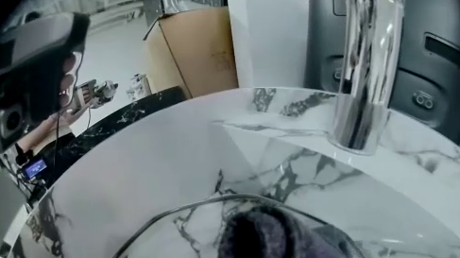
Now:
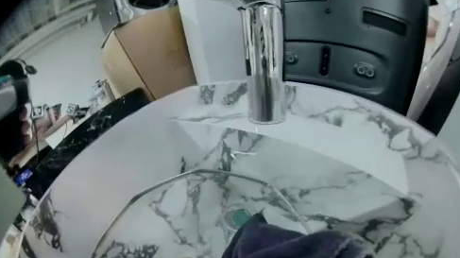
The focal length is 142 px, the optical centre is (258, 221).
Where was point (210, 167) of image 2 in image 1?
[257, 192]
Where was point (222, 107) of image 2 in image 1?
[282, 118]
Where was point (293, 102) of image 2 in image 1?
[383, 131]
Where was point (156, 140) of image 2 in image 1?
[193, 146]
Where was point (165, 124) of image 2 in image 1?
[207, 128]
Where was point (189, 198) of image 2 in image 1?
[223, 223]
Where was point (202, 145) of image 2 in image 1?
[253, 160]
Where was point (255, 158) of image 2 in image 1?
[330, 194]
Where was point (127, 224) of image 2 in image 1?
[145, 240]
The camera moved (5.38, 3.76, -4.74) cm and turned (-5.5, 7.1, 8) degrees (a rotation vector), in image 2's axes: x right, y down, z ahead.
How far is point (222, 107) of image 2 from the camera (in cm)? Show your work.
In image 1: (282, 118)
Lens distortion: too large to triangulate
Estimated depth ≈ 20.8 cm
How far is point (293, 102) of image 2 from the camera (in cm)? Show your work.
In image 1: (383, 131)
Lens distortion: too large to triangulate
Estimated depth ≈ 15.5 cm
